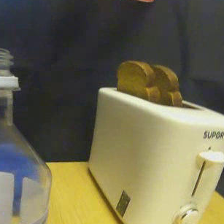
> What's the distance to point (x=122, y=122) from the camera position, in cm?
roughly 30.2 centimetres
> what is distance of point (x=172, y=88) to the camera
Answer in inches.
roughly 12.0 inches
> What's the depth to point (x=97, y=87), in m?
roughly 0.438 metres
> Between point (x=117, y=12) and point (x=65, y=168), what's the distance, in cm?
roughly 36.6 centimetres
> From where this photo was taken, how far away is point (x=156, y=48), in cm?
roughly 49.4 centimetres
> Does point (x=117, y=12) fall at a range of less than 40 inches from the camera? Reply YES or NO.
YES
